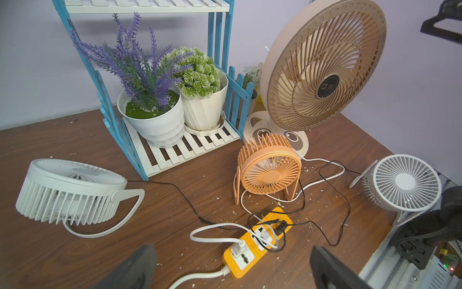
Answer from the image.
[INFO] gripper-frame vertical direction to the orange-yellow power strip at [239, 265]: Down
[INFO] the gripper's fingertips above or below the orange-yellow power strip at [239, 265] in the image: Above
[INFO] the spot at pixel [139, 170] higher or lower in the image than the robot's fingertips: Higher
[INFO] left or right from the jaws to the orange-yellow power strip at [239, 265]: Right
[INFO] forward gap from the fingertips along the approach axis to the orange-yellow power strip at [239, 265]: 11.2 cm
